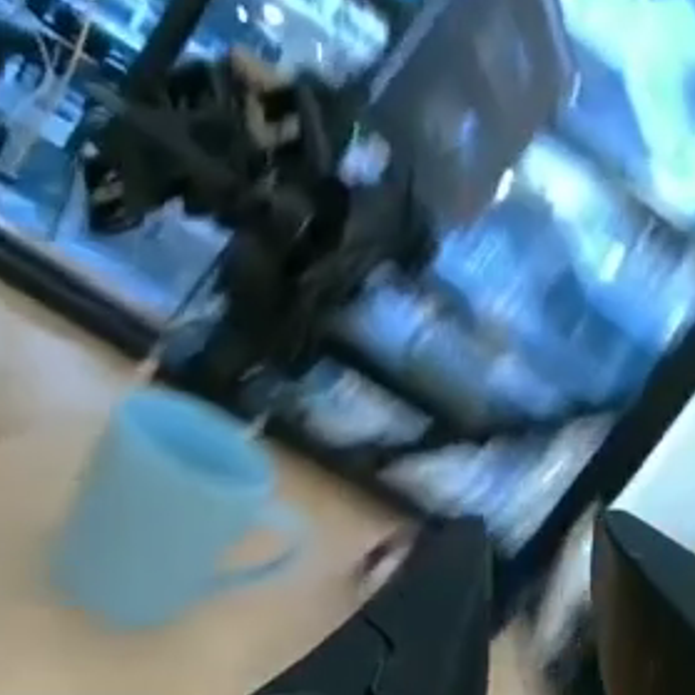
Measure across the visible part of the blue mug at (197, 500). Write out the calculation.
Real size ≈ 12.6 cm
Edge pixels: (135, 626), (237, 421)
Apparent size = √((237 − 135)² + (626 − 421)²) = 229 px
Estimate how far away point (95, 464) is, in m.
0.39
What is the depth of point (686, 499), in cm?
222.6
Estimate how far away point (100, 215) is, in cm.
53.9
